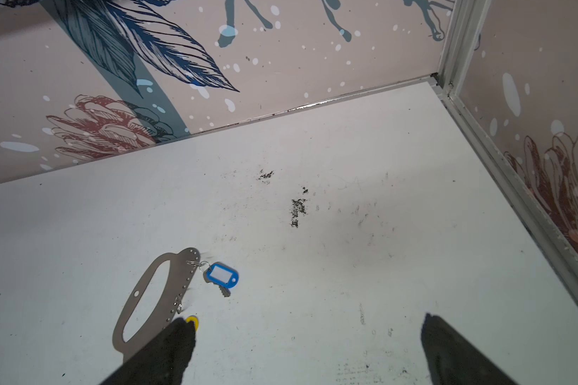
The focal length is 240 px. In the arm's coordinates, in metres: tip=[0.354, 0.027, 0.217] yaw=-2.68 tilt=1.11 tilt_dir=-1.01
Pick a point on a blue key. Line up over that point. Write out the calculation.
Blue key: pixel (222, 275)
Spot straight below the gripper: (343, 359)
Gap right in the image ≈ -0.158 m
Gap up in the image ≈ 0.094 m
Image right, in the arm's axes = (cos(yaw), sin(yaw)) = (cos(-2.68), sin(-2.68)) = (-0.895, -0.445)
Image up, in the arm's axes = (-sin(yaw), cos(yaw)) = (0.445, -0.895)
Move = gap right × image right + gap up × image up = -0.158 × (-0.895, -0.445) + 0.094 × (0.445, -0.895) = (0.183, -0.014) m
Goal = tip + move = (0.354, 0.027) + (0.183, -0.014) = (0.537, 0.013) m
Length of the move = √(0.183² + (-0.014)²) = 0.184 m
Already lined up (within 0.02 m)? 0.184 ≥ 0.02, so no
